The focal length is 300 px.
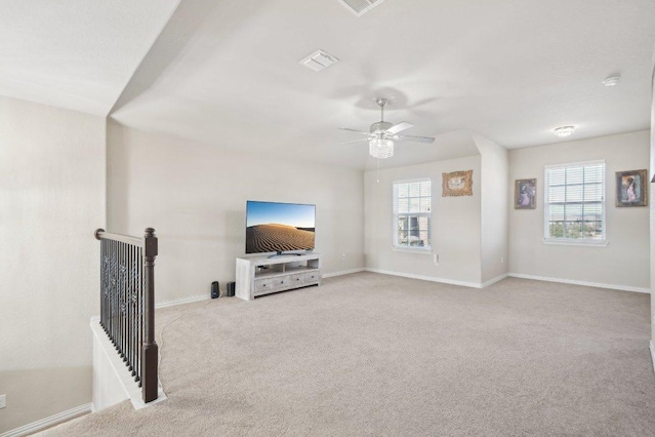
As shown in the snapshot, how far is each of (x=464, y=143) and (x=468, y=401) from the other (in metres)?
4.03

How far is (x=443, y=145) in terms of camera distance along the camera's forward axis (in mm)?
5122

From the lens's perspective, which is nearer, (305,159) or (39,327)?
(39,327)

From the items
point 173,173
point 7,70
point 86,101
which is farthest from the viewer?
point 173,173

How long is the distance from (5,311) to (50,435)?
6.97ft

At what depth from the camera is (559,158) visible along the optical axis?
551cm

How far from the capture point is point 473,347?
2.80 m

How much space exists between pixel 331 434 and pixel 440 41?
2.72 m

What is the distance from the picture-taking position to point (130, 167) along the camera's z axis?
396cm

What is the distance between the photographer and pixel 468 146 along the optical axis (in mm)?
4983

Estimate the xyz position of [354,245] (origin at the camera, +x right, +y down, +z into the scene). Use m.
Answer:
(0.60, 0.61, 6.85)

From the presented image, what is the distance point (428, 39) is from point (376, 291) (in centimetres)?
370

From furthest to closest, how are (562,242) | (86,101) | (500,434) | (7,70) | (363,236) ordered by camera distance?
(363,236), (562,242), (86,101), (7,70), (500,434)

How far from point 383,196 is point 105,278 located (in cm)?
521

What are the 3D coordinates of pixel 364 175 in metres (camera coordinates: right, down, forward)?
(0.87, -1.01, 7.14)

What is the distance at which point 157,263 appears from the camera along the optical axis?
4110 mm

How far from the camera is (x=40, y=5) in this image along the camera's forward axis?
5.51ft

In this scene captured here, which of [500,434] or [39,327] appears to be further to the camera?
[39,327]

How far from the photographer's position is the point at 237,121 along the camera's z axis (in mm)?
3958

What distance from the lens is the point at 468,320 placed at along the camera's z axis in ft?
11.6

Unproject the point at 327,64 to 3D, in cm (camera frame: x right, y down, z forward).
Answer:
(0, -131, 256)

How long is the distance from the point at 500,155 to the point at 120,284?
6.25 m

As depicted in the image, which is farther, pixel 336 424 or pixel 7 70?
pixel 7 70
